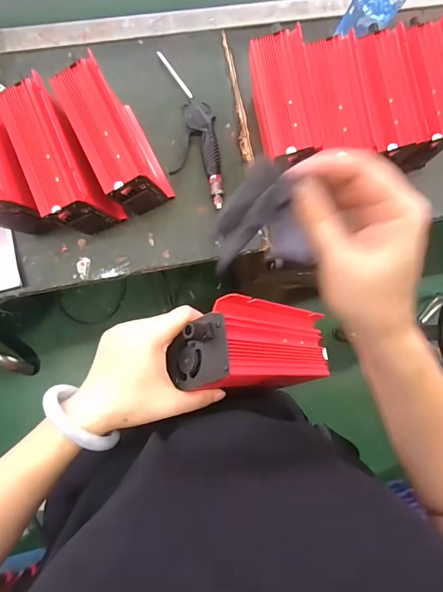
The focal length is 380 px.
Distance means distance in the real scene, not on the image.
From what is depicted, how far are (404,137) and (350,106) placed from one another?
8.7 centimetres

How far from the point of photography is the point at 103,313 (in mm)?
1327

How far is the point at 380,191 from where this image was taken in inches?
8.52

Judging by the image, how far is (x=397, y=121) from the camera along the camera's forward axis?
52.6 cm

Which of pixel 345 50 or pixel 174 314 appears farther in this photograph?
pixel 345 50

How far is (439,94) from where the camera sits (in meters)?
0.532

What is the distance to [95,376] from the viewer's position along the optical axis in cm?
34.4

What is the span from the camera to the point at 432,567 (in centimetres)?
18.7

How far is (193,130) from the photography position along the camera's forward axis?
2.059 ft

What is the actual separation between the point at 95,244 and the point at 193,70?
335 millimetres

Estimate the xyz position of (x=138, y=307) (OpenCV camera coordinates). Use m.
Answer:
(-0.291, 0.041, 1.333)

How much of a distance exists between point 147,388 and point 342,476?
0.171 m

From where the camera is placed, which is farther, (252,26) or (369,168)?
(252,26)

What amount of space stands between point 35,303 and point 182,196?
0.859 m

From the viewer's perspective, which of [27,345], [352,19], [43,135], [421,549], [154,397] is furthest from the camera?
[27,345]

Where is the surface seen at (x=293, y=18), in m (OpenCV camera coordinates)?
(0.126, -0.485, 0.663)

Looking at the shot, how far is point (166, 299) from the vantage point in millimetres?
1316

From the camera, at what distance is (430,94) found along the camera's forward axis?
534mm

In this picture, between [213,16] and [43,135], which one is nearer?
[43,135]

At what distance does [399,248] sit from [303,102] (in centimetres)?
37.4

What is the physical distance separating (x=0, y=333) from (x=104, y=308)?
0.326 meters

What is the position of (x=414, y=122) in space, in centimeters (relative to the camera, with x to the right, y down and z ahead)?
(26.3, -23.7, 51.7)

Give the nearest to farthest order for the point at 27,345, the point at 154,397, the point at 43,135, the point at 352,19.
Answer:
1. the point at 154,397
2. the point at 43,135
3. the point at 352,19
4. the point at 27,345
